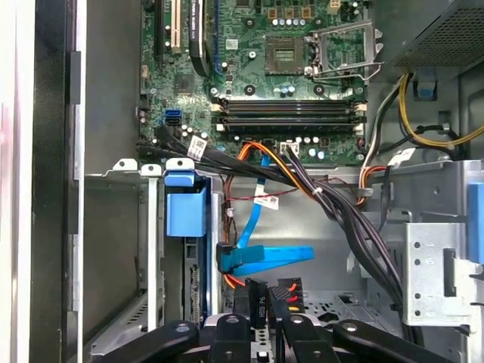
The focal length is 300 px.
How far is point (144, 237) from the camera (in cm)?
33.7
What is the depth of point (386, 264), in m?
0.218
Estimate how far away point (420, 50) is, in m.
0.260
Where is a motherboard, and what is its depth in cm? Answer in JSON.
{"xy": [237, 72], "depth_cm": 32.5}
